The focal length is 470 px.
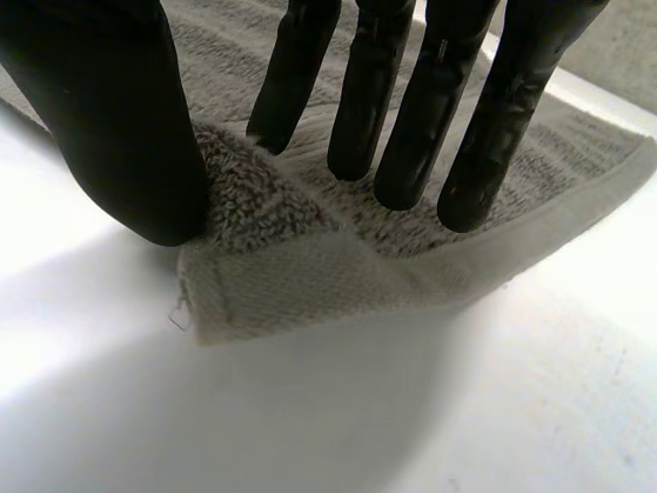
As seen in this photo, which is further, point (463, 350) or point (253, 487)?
point (463, 350)

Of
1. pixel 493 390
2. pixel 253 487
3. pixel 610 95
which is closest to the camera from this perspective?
pixel 253 487

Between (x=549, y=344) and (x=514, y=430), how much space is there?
3.7 centimetres

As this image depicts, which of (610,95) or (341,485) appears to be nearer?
(341,485)

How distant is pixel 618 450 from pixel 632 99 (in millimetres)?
611

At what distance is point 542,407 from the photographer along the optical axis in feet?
0.388

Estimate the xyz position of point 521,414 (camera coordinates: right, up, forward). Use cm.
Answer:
(4.6, -4.1, 11.4)

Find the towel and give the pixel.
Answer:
(317, 271)

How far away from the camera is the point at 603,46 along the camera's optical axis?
0.586 meters

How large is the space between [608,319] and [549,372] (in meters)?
0.046

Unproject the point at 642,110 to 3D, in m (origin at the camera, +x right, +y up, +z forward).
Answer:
(0.386, 0.168, 0.573)

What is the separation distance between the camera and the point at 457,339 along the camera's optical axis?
0.126 meters

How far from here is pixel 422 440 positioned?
0.101 metres

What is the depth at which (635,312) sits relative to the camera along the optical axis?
16.8 centimetres

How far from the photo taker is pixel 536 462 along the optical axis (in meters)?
0.105

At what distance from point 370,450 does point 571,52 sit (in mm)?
671

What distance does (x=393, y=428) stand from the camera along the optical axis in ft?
0.331

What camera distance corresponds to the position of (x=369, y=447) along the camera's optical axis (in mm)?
96
